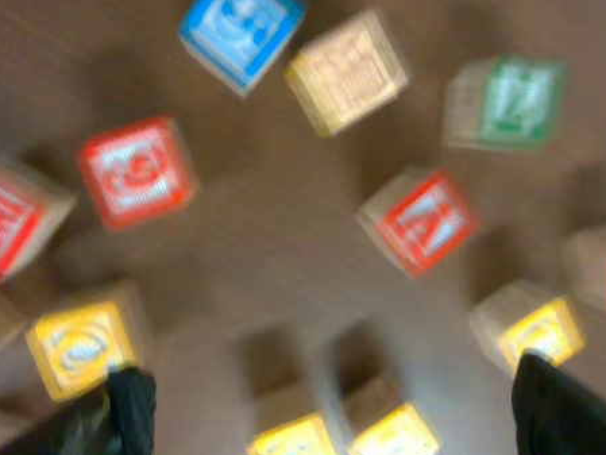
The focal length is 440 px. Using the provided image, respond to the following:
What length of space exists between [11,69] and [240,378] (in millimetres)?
162

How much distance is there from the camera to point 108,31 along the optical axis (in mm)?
175

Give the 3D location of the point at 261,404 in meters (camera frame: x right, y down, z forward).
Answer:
(-0.020, 0.084, 0.208)

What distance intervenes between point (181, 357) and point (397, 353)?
0.105 metres

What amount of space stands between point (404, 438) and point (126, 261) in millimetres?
146

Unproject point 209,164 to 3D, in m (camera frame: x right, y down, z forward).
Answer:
(-0.040, -0.027, 0.189)

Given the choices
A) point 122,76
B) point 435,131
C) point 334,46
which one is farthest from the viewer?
point 435,131

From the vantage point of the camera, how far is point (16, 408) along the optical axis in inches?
7.87

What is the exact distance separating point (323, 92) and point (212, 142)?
0.179 feet

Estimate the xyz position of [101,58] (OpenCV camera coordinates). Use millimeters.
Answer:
(-80, -67, 176)

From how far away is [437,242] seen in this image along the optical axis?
17.7cm

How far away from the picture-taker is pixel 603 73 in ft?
0.672

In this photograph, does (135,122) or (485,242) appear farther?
(485,242)

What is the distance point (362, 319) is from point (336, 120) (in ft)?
0.322

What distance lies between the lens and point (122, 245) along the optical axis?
0.628ft

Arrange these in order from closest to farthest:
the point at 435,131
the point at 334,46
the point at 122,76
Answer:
the point at 334,46, the point at 122,76, the point at 435,131

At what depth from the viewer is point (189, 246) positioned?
0.195m

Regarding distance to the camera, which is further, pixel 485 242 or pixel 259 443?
pixel 485 242

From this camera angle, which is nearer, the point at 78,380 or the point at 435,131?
the point at 78,380

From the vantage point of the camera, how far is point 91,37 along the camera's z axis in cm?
17.4

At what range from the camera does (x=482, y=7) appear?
0.191 m

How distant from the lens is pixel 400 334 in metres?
0.217

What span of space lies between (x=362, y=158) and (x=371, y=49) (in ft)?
0.168
